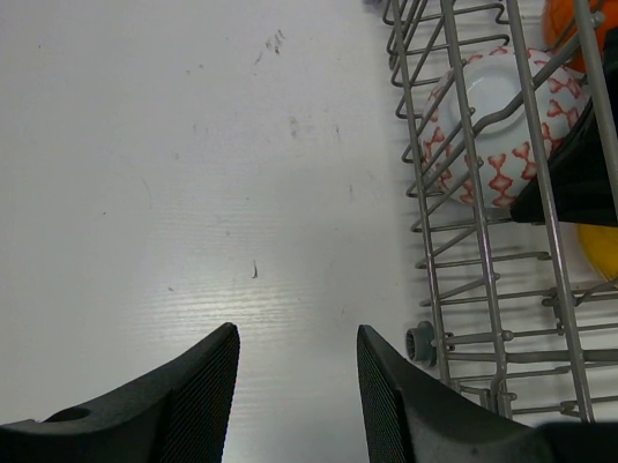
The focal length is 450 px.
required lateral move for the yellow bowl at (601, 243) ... Right.
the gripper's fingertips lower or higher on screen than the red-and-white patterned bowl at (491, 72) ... Lower.
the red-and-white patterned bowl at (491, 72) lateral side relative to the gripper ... Right.
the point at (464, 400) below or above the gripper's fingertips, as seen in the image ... Below.
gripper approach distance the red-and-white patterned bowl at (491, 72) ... 20.6 centimetres.
